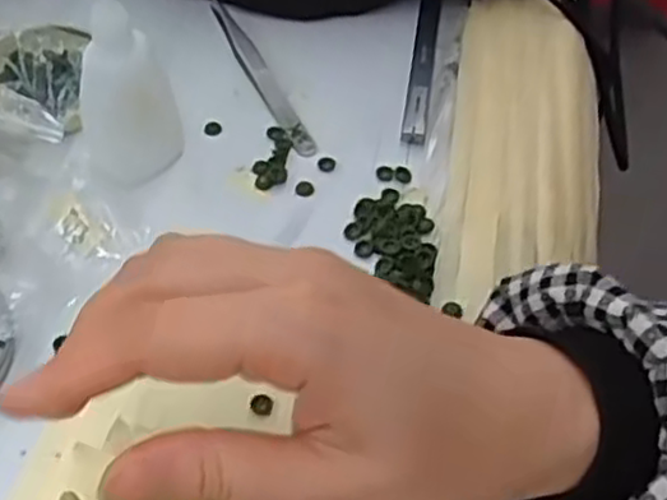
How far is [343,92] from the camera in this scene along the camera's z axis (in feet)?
1.36

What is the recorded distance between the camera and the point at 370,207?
36.2 cm

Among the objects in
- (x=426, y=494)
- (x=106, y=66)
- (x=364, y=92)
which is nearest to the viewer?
(x=426, y=494)

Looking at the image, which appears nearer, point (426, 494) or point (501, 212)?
point (426, 494)

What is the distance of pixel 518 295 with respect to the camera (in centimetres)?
28.0

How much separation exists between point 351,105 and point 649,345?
21.5 centimetres

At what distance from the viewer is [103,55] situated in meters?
0.34

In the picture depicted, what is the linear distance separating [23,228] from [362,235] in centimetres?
14.8

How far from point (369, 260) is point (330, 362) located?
0.16m

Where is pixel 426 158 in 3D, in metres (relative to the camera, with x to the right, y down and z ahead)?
(0.042, -0.042, 0.386)

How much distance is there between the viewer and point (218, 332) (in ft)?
0.64

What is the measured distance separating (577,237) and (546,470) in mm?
159

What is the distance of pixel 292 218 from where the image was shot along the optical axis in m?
0.37

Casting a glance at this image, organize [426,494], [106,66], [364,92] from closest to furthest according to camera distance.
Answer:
[426,494]
[106,66]
[364,92]

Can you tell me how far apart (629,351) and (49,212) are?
248 millimetres

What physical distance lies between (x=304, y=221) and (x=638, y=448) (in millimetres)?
176

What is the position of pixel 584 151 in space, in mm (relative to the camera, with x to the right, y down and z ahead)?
(116, -46, 395)

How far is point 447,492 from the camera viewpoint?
204 millimetres

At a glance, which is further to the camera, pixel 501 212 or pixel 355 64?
pixel 355 64

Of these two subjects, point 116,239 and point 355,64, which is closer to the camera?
point 116,239

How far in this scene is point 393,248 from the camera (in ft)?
1.14

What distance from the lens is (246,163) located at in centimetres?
38.6

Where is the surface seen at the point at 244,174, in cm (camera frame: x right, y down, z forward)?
(-4.2, -3.5, 38.2)
